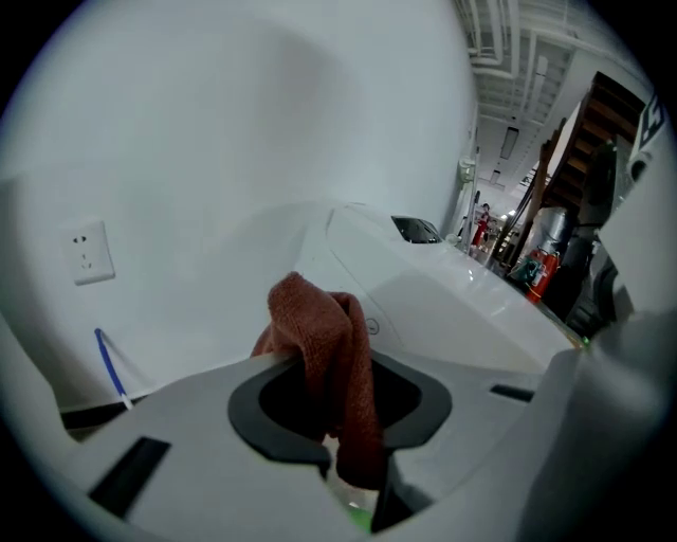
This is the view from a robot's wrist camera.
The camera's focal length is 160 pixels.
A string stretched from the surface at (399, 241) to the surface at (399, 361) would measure 110mm.
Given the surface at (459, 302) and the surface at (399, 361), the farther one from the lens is the surface at (459, 302).
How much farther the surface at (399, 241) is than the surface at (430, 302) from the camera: 39mm.
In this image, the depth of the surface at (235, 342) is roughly 329mm.
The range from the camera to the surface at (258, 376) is 62mm.
